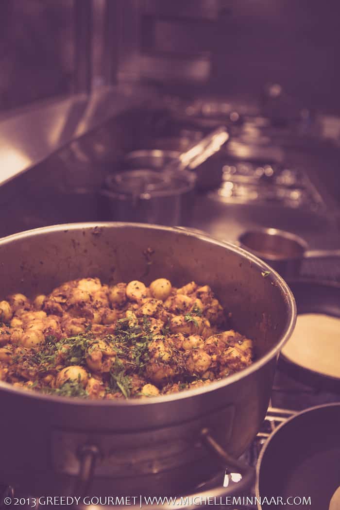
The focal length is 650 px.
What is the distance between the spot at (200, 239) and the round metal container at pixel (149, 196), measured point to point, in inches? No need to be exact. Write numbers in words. nine inches
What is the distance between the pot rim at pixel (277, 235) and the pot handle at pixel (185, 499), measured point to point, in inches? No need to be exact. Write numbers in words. twenty-four inches
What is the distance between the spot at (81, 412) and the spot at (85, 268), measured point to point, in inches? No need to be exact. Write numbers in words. twelve inches
